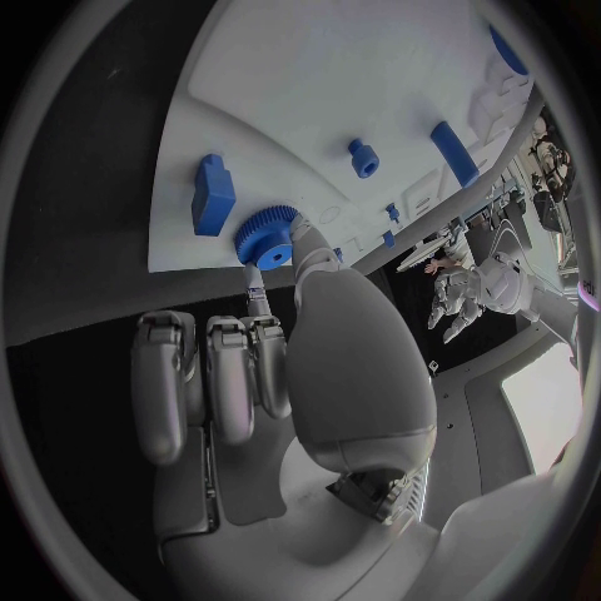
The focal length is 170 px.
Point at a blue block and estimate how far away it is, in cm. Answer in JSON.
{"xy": [213, 199], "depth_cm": 5.6}
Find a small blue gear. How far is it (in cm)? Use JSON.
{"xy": [263, 241], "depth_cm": 12.6}
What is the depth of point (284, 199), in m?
0.114
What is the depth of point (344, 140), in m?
0.072
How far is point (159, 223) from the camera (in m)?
0.079
